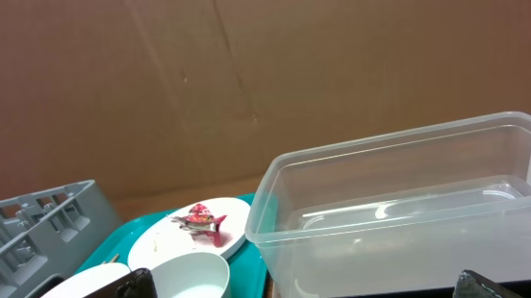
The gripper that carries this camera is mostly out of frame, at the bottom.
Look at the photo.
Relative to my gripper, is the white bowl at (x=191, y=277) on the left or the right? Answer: left
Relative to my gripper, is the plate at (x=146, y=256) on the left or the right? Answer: left
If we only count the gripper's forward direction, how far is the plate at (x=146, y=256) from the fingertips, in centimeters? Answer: 28.4 centimeters
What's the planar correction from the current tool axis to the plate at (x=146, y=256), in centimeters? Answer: left: 22.8 centimeters, down: 22.6 centimeters
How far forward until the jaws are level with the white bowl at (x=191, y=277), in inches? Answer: 8.3 inches
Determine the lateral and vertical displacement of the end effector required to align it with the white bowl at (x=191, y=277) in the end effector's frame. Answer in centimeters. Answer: left: 13.3 centimeters, down: 19.6 centimeters
